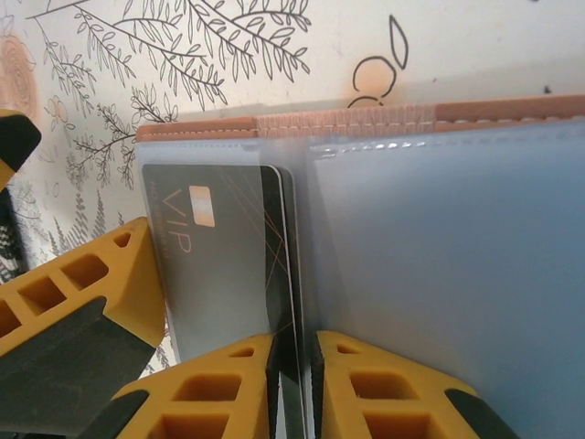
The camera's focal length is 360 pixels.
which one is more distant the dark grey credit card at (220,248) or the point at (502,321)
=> My answer is the dark grey credit card at (220,248).
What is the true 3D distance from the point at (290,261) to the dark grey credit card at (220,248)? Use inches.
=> About 0.9 in, straight-line.
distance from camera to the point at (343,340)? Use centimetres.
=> I'd say 8.3 cm.
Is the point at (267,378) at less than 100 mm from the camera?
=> Yes.
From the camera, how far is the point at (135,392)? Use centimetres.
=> About 6.3 cm from the camera.
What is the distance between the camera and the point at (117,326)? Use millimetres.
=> The point at (117,326) sits about 98 mm away.
